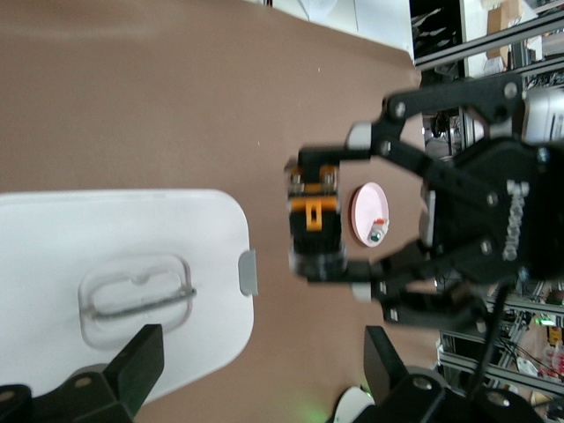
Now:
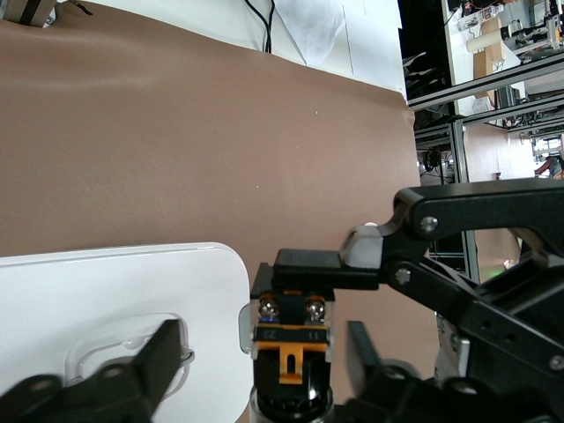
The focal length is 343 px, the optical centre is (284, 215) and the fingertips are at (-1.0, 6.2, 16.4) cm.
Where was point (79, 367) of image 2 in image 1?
[91, 298]
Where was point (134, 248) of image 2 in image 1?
[137, 192]
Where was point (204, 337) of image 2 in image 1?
[207, 278]
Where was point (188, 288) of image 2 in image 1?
[190, 232]
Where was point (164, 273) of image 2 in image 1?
[167, 217]
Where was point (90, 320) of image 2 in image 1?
[98, 256]
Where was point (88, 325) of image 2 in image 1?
[97, 261]
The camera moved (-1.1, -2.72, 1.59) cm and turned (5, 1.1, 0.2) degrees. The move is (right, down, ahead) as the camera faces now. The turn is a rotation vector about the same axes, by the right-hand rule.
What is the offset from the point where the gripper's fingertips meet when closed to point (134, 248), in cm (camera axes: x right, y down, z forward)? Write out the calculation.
Same point in image 1: (137, 192)
Lens distortion: small
Corrected for the turn = (137, 192) rotated by (-5, -1.1, -0.2) degrees = (129, 222)
Disparity in y = 222 - 248 = -26 px
Pixels from centre = 222 - 215 = 7 px
Depth = (focal length * move down - pixels from centre * move ahead) / disparity = (343 * (-2.72) - 7 * 1.59) / (-26) = (-932.96 - 11.13) / (-26) = -944.09 / (-26) = 36.3 cm
Right of the camera ~ -16.0 cm
Down from the camera ~ 3.6 cm
From the fingertips = (right, down, depth) - fingertips = (-16.0, 3.6, 36.3) - (-1.0, 6.2, 16.4) = (-15.0, -2.6, 19.9) cm
If I closed now, would that point be between the fingertips? no
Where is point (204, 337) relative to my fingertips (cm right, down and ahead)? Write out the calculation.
Same point in image 1: (207, 278)
Lens distortion: small
Corrected for the turn = (207, 278) rotated by (-5, -1.1, -0.2) degrees = (199, 310)
Disparity in y = 310 - 337 = -27 px
Pixels from centre = 310 - 215 = 95 px
Depth = (focal length * move down - pixels from centre * move ahead) / disparity = (343 * (-2.72) - 95 * 1.59) / (-27) = (-932.96 - 151.05) / (-27) = -1084.01 / (-27) = 40.1 cm
Right of the camera = (x - centre x) * depth / focal length = (204 - 284) * 40.1 / 343 = -9.4 cm
Down from the camera = (y - centre y) * depth / focal length = (337 - 215) * 40.1 / 343 = 14.3 cm
From the fingertips = (right, down, depth) - fingertips = (-9.4, 14.3, 40.1) - (-1.0, 6.2, 16.4) = (-8.4, 8.1, 23.7) cm
If I closed now, would that point be between the fingertips? no
